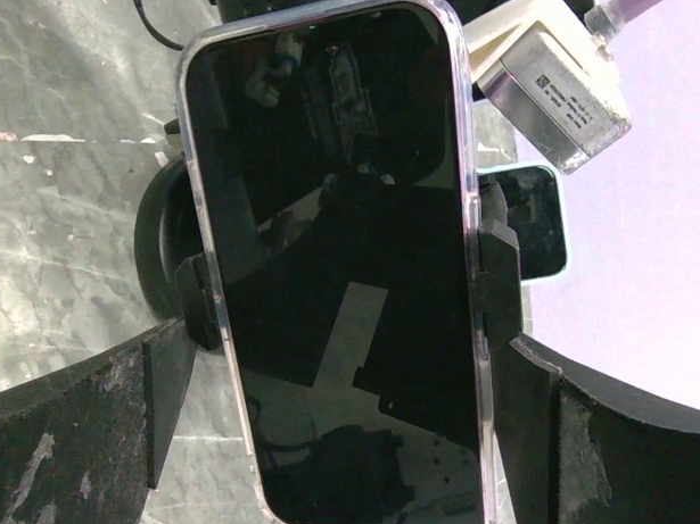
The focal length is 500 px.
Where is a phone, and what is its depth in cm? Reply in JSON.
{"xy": [327, 98], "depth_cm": 11.2}
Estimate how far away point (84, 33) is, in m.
0.224
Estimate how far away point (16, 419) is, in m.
0.073
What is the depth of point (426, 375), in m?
0.126
